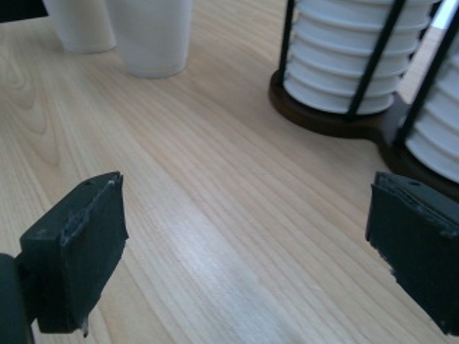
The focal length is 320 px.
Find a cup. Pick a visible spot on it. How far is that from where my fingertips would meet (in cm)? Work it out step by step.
Where the fingertips would meet: pixel (242, 188), depth ≈ 11.2 cm
Cup: pixel (151, 19), depth ≈ 25.2 cm
Ahead = object depth - fingertip depth = 25.2 - 11.2 = 14.0 cm
Right of the fingertips ≈ -6.2 cm
Down from the fingertips ≈ -12.8 cm
Distance = √(ahead² + right² + down²) = √(14.0² + (-6.2)² + (-12.8)²) = 20.0 cm
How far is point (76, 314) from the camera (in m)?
0.07
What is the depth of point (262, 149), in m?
0.22
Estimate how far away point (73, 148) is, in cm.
21.4
